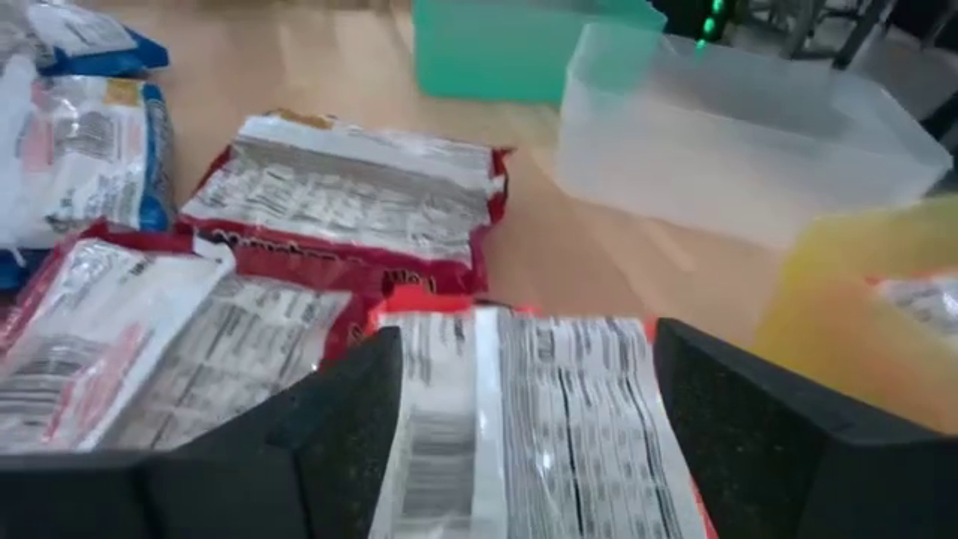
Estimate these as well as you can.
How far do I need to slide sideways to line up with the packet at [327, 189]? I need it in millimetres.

left: 80 millimetres

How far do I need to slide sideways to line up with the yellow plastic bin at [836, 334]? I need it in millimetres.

right: 114 millimetres

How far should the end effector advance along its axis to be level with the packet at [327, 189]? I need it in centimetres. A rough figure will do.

about 12 centimetres

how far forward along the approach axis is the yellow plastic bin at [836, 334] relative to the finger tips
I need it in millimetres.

about 54 millimetres

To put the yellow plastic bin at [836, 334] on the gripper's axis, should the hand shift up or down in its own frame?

down

